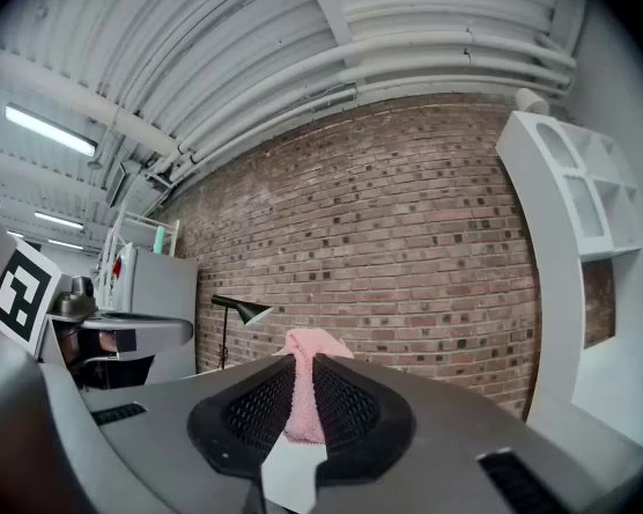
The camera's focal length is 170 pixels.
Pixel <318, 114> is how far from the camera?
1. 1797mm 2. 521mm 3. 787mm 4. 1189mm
4
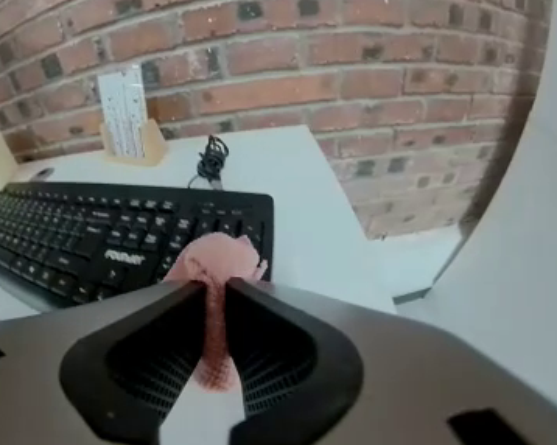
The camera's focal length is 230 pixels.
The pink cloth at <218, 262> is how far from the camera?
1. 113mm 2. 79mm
1
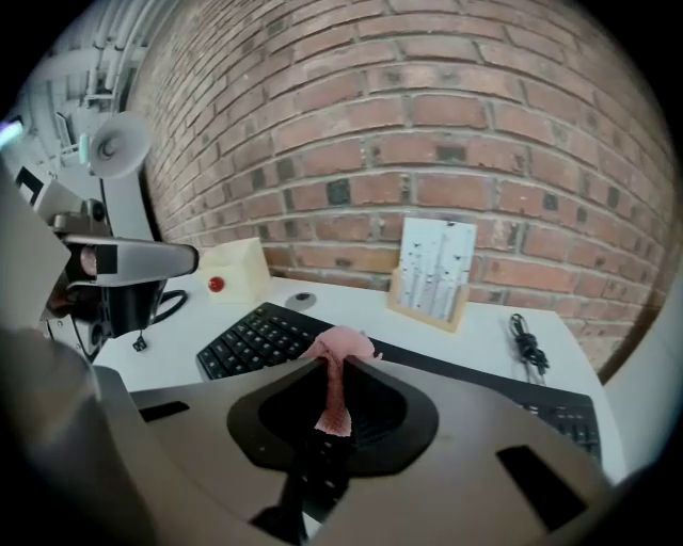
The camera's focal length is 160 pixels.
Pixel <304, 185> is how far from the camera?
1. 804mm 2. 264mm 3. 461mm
2
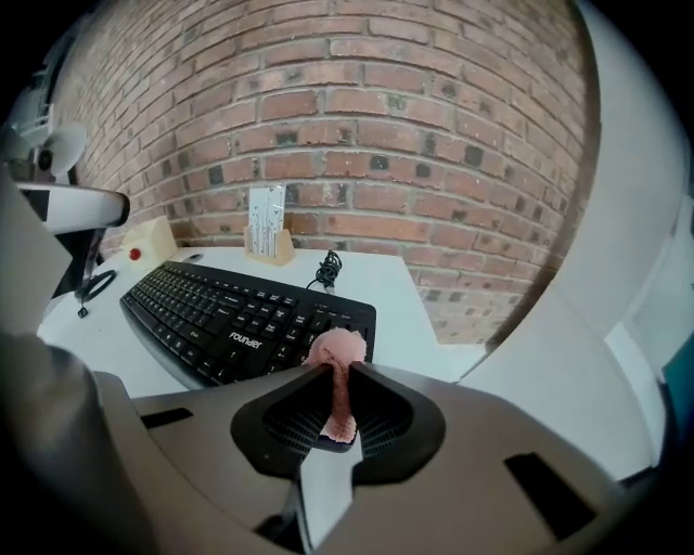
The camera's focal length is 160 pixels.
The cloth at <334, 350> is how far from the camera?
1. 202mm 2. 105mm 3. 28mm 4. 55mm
2
